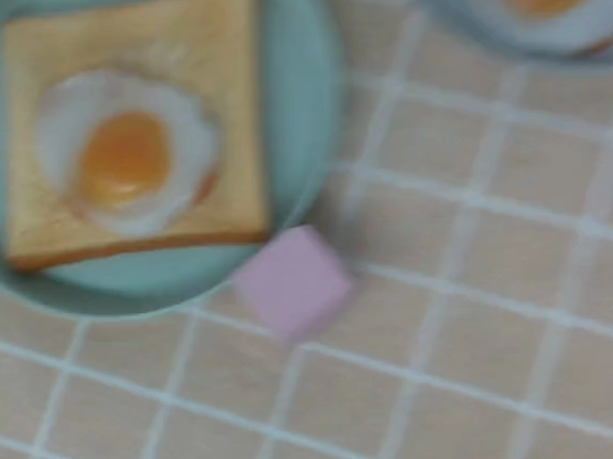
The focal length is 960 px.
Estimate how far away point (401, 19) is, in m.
0.428
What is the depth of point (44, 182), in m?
0.425
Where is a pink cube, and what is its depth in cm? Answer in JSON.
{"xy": [295, 285], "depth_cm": 38.3}
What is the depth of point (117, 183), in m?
0.411
